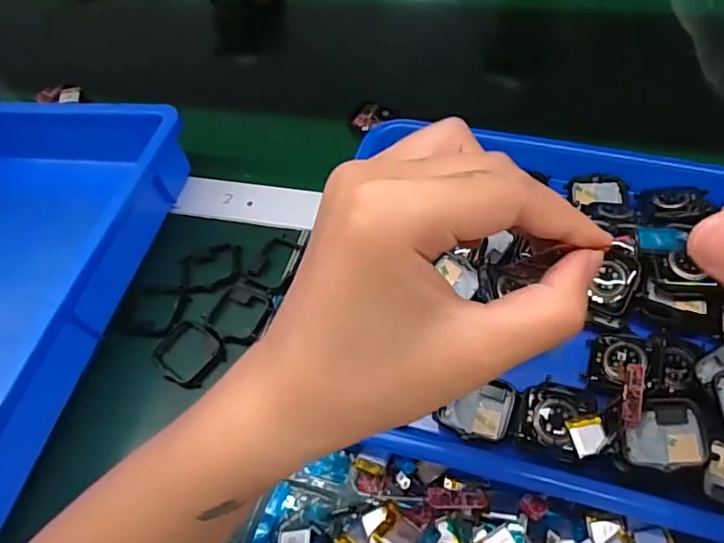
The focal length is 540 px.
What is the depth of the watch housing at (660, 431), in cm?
28.1
